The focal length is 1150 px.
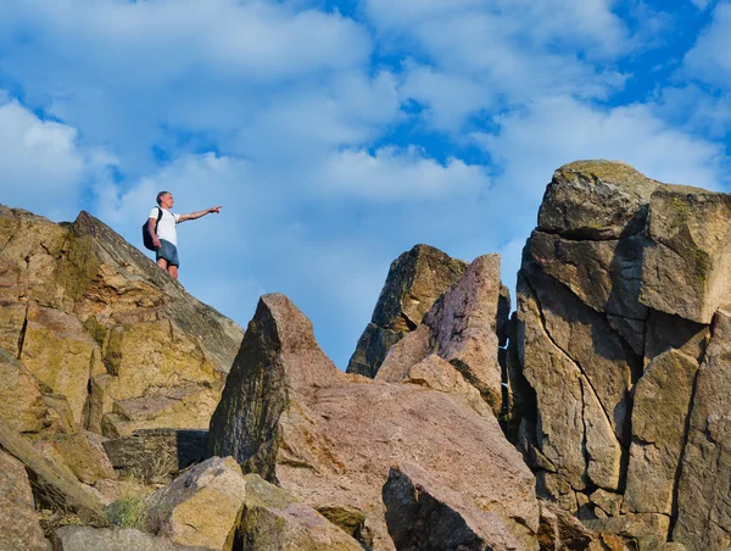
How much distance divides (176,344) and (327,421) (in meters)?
7.70

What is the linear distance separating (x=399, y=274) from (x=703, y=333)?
7492 millimetres

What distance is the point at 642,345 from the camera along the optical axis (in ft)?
73.2

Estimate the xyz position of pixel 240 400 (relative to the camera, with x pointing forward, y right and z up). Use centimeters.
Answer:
(1570, -171, -171)

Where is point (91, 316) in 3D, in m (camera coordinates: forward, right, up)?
(22.55, -5.38, -0.80)

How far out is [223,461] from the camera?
38.8 feet

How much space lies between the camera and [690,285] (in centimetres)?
2134

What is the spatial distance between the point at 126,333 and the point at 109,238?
3455 mm

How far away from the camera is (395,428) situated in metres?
15.3

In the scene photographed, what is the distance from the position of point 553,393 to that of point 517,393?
951mm

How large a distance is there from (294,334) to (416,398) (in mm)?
2053

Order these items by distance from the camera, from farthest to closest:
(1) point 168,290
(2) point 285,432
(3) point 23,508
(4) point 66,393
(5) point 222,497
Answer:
(1) point 168,290 > (4) point 66,393 > (2) point 285,432 > (5) point 222,497 > (3) point 23,508

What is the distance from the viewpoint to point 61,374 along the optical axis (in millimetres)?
20531

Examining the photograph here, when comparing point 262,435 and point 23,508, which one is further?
point 262,435

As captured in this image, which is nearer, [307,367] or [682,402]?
[307,367]

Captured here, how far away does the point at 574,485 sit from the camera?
22.4 meters

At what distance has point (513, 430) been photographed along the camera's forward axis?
23.5m

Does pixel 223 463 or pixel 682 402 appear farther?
pixel 682 402

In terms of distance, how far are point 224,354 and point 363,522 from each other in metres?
11.0

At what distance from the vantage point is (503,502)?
15125 mm

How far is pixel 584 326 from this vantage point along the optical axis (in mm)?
22938

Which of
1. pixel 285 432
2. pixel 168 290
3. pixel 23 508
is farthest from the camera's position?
pixel 168 290

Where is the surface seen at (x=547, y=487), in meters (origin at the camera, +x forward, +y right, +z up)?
(22.50, 3.57, -4.15)
